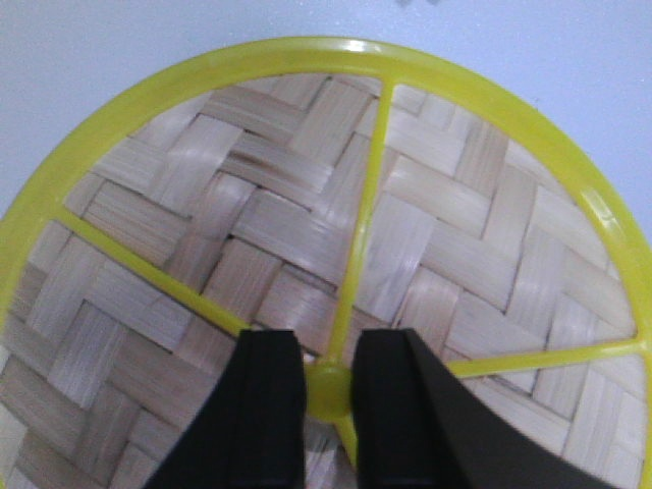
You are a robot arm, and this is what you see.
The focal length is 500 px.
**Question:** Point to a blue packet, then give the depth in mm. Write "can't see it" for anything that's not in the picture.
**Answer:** can't see it

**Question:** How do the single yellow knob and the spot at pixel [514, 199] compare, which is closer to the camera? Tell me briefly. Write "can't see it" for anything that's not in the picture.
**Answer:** Going with the single yellow knob.

